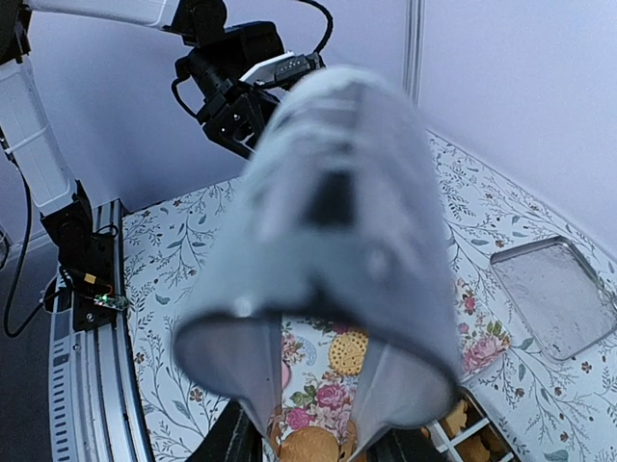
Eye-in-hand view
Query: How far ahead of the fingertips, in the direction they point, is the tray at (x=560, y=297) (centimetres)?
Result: Roughly 21.9 cm
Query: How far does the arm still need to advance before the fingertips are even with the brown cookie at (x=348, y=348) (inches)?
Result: Roughly 7.0 in
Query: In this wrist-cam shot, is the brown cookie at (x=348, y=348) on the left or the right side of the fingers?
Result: Right
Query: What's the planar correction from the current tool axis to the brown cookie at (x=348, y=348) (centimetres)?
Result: Right 4.0 cm; down 16.4 cm
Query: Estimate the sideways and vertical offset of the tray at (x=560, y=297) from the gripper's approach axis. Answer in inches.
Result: Right 13.7 in; down 6.0 in
